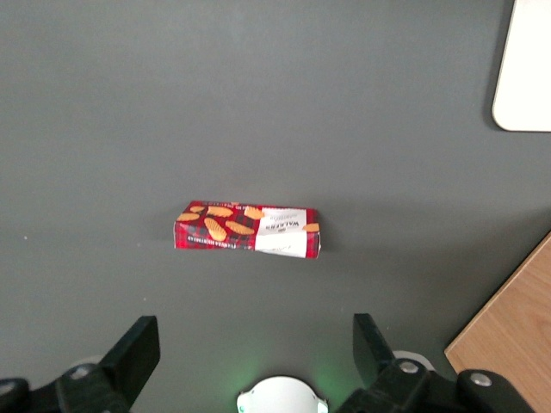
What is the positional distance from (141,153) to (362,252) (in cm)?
41.3

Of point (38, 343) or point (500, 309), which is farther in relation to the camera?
point (38, 343)

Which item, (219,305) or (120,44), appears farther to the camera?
(219,305)

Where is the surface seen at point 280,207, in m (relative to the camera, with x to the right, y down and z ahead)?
(0.004, -0.006, 0.571)

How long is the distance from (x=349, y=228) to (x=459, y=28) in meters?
0.337

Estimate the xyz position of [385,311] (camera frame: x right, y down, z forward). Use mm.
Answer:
(200, 187, 623)

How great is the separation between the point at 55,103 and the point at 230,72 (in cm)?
29.0

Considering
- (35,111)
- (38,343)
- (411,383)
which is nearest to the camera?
(411,383)

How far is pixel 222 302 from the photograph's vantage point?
633 millimetres

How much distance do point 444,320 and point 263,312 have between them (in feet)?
1.123

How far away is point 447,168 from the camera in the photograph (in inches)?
21.12

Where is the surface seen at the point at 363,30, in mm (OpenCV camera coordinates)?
(124, -262, 482)

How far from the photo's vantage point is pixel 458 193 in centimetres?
54.8

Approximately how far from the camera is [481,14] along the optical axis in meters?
0.469

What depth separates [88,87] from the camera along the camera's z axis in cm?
52.4

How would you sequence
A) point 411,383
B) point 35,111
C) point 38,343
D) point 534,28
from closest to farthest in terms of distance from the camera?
point 411,383 → point 534,28 → point 35,111 → point 38,343

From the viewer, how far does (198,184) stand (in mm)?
565

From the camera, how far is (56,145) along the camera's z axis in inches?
21.91

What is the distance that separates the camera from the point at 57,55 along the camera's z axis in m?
0.512

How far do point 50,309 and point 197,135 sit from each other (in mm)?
467

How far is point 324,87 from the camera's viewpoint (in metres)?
0.508

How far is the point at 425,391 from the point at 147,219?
56.6 cm

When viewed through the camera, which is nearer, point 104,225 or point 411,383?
point 411,383
